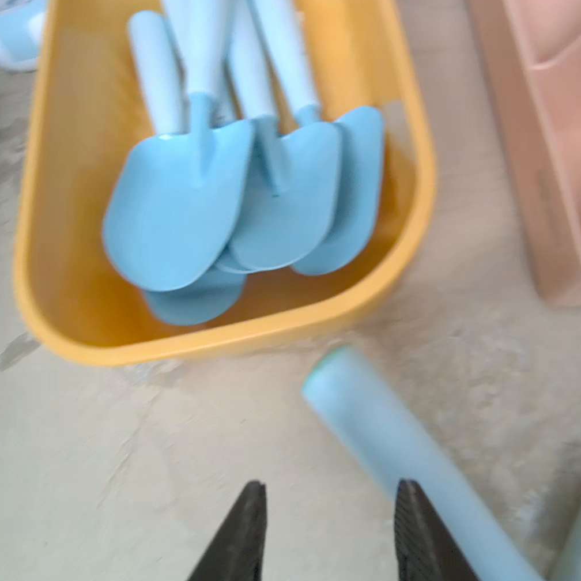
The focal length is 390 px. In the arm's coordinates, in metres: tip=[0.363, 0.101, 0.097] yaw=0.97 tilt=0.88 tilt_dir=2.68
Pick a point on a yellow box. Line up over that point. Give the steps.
Yellow box: at (40, 187)
Spot straight below the gripper: (361, 494)
Error right in the image ≈ -0.129 m
Error up in the image ≈ 0.112 m
Image right, in the arm's axes = (cos(yaw), sin(yaw)) = (cos(0.97), sin(0.97)) = (0.565, 0.825)
Image up, in the arm's axes = (-sin(yaw), cos(yaw)) = (-0.825, 0.565)
Move = error right × image right + error up × image up = -0.129 × (0.565, 0.825) + 0.112 × (-0.825, 0.565) = (-0.165, -0.043) m
New position = tip + move = (0.363, 0.101) + (-0.165, -0.043) = (0.198, 0.058) m
Length of the move = √((-0.165)² + (-0.043)²) = 0.171 m
Already lined up (within 0.02 m)? 0.171 ≥ 0.02, so no
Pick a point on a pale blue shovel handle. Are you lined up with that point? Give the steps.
Pale blue shovel handle: at (380, 428)
Spot straight below the gripper: (361, 494)
Error right in the image ≈ 0.011 m
Error up in the image ≈ 0.021 m
Image right, in the arm's axes = (cos(yaw), sin(yaw)) = (cos(0.97), sin(0.97)) = (0.565, 0.825)
Image up, in the arm's axes = (-sin(yaw), cos(yaw)) = (-0.825, 0.565)
Move = error right × image right + error up × image up = 0.011 × (0.565, 0.825) + 0.021 × (-0.825, 0.565) = (-0.011, 0.021) m
New position = tip + move = (0.363, 0.101) + (-0.011, 0.021) = (0.352, 0.122) m
Length of the move = √((-0.011)² + 0.021²) = 0.024 m
Lined up (within 0.02 m)? 0.024 ≥ 0.02, so no
